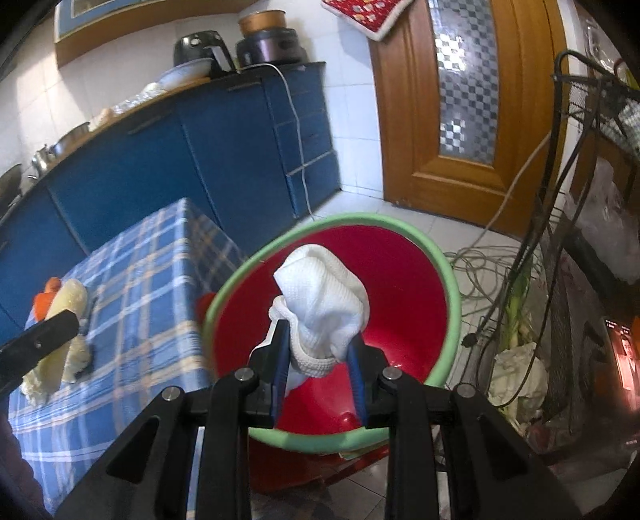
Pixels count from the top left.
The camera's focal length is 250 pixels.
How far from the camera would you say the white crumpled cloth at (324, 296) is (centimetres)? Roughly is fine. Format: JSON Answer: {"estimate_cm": 9}
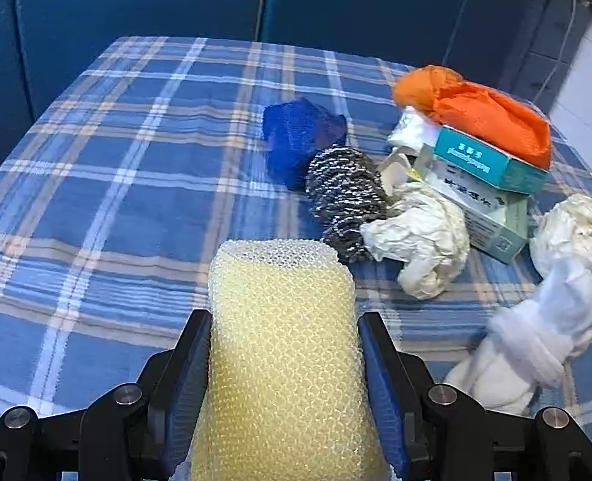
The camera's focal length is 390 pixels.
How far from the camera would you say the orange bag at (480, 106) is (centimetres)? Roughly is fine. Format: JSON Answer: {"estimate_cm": 22}
